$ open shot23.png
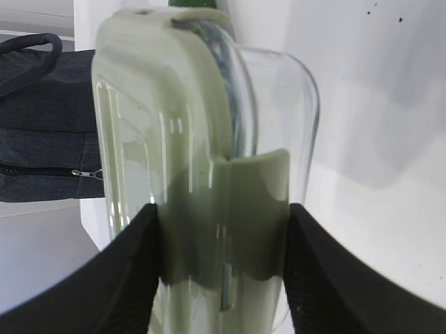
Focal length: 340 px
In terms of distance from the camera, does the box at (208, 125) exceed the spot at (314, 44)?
No
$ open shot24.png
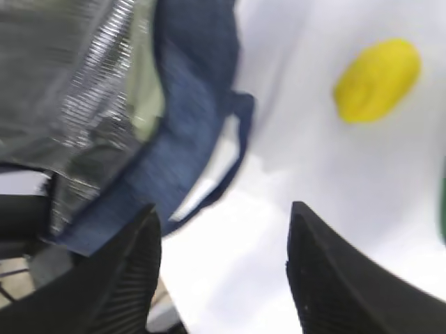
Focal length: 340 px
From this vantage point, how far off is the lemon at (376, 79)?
Around 9.9 inches
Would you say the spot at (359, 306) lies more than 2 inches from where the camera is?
Yes
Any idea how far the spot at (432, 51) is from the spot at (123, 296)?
Around 10.8 inches
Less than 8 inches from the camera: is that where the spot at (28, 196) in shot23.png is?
No
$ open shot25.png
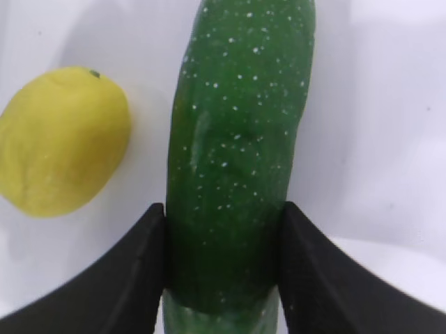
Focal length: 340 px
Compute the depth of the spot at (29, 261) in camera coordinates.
Around 7.2 inches
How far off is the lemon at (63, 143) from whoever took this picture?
Around 5.1 inches
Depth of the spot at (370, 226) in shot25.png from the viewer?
Around 4.7 inches
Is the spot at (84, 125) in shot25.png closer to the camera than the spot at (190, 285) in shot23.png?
No
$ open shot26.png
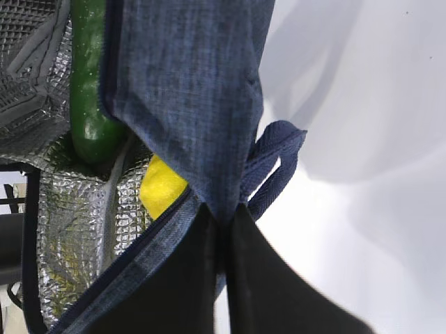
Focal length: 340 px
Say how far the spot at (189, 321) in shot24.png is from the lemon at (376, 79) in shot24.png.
Around 12.3 inches
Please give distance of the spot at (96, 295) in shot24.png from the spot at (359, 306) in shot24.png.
Around 2.0 inches
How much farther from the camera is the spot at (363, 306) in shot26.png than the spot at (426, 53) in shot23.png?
2.6 inches
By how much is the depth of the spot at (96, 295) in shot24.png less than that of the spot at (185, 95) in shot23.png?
0.9 inches
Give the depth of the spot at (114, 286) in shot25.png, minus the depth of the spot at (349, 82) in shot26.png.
-6.5 inches
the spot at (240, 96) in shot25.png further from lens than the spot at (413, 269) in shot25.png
No
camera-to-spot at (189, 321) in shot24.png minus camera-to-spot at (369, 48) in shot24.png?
Around 4.6 inches
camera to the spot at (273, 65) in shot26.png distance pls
Around 11.0 inches
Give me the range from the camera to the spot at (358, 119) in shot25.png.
Around 4.8 inches
